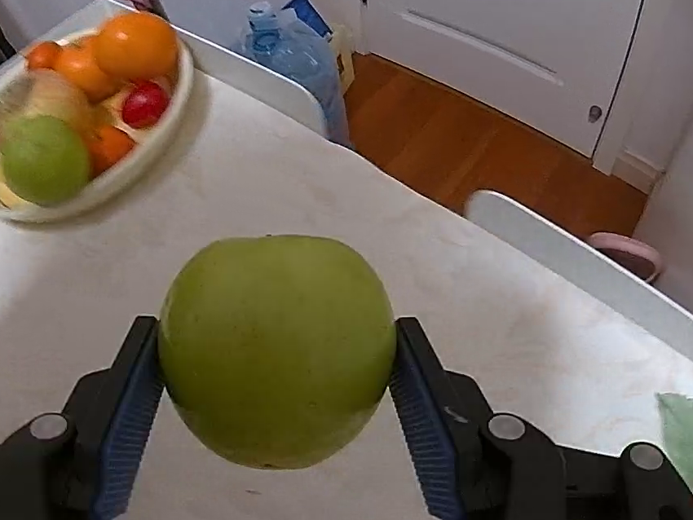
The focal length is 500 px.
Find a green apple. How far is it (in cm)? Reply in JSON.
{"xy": [273, 329], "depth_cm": 9.1}
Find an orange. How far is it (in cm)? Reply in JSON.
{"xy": [138, 42], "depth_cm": 31.2}
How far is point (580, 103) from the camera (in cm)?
103.6
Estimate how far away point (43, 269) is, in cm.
28.8
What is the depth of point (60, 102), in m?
0.294
